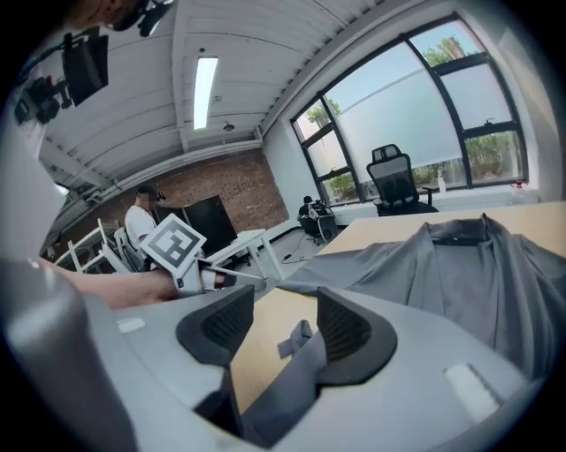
Quick one: depth of point (196, 111), in metres? Reply in plain English.
The z-distance from the camera to point (196, 111) is 1.22 metres.
Farther one, point (217, 183) or point (406, 211)? Reply in plain English.
Measured from the camera, the farther of point (217, 183) and point (406, 211) is point (217, 183).
I'm trying to tell which is farther from the camera, point (380, 146) or point (284, 153). Reply in plain English.
Between point (284, 153) and point (380, 146), the one that lies farther from the camera is point (284, 153).
How far away does point (262, 169) sit from the point where this was shot, in metres? Reply in plain English.
In camera coordinates, point (262, 169) has a depth of 3.34 metres.
